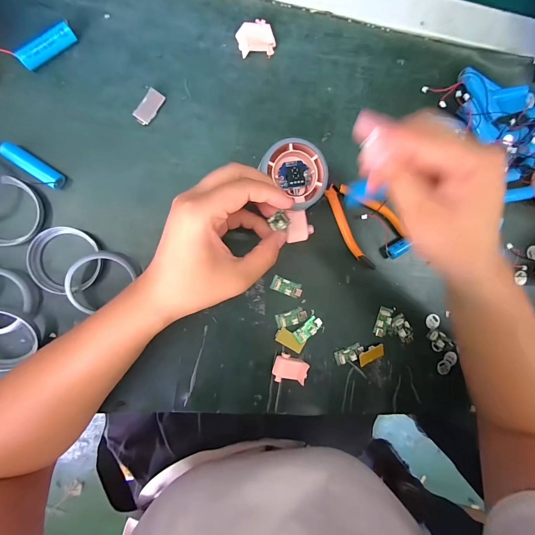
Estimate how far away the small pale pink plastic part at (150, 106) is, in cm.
27.0
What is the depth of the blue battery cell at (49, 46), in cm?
25.0
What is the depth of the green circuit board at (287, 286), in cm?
30.3
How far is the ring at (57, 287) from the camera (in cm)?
26.6
